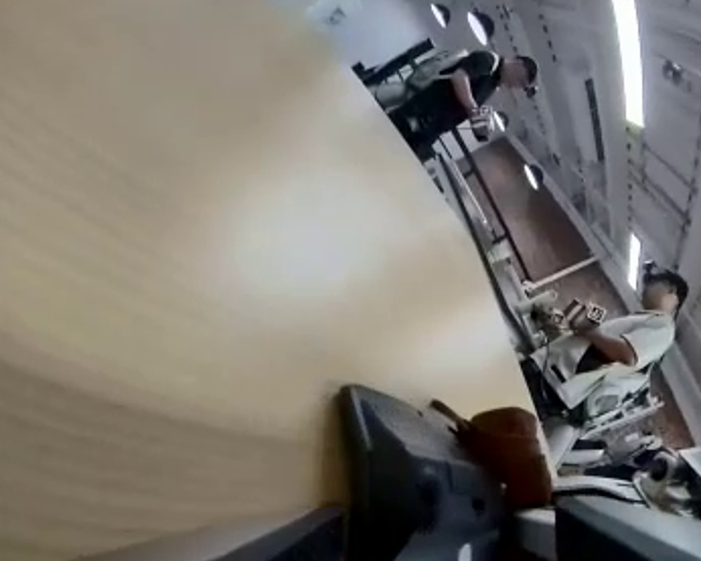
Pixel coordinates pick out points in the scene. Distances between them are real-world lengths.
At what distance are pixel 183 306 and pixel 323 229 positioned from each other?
4.61 inches

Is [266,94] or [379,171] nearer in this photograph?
[266,94]

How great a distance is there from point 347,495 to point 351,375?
6.0 centimetres

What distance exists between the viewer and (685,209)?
1897 mm

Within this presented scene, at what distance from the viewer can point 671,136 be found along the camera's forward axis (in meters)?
1.794

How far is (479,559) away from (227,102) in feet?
0.964

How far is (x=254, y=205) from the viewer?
162mm

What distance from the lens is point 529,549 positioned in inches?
4.19

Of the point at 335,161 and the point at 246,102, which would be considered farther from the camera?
the point at 335,161

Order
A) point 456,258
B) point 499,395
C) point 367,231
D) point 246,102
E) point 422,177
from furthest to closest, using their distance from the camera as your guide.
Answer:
point 422,177, point 456,258, point 499,395, point 367,231, point 246,102

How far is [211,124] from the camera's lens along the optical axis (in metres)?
0.164

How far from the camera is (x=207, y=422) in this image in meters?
0.088

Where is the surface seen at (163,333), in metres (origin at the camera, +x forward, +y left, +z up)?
(0.094, 0.059, -0.014)

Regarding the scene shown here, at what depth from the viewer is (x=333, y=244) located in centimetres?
20.9

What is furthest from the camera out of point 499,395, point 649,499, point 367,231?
point 499,395

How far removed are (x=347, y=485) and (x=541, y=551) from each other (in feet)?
0.388

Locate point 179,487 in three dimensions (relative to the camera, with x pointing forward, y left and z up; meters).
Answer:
(0.070, 0.050, -0.051)

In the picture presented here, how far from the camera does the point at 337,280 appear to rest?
0.190 m

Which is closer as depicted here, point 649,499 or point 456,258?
point 649,499

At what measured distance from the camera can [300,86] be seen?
12.17 inches

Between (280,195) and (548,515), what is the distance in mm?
239

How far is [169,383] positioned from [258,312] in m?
0.049

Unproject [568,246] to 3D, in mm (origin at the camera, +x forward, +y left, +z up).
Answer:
(3937, -3229, 677)
